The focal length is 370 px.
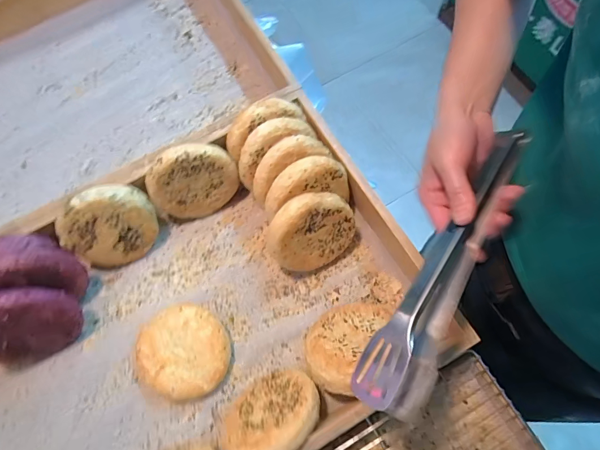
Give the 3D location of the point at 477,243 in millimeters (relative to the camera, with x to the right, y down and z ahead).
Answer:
(158, 17, 328)

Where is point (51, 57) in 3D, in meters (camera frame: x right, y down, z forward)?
(-0.448, -0.302, 0.691)

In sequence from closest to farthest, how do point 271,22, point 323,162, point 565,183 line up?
point 565,183, point 323,162, point 271,22

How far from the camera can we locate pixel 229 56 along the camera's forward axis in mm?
677

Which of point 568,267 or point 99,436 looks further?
point 99,436

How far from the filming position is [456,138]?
331mm

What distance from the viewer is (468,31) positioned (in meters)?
0.350

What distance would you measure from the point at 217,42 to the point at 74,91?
0.266 metres

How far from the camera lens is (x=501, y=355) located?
0.518m

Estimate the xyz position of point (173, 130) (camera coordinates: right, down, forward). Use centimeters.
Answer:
(-20.7, -15.6, 62.4)

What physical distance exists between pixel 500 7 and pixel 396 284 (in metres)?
0.331

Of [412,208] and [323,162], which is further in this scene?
[412,208]

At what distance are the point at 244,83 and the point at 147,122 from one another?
0.174 metres

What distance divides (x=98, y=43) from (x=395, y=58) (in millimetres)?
1352

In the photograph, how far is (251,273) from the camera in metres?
0.529

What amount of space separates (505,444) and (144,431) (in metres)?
0.450

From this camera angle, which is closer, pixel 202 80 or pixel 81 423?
pixel 81 423

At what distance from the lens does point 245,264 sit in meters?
0.534

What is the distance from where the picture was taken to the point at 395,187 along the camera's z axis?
1.449m

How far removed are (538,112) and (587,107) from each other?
14.7 cm

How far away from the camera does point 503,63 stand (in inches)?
13.72

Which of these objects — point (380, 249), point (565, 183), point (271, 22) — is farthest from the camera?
point (271, 22)

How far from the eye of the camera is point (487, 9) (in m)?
0.343
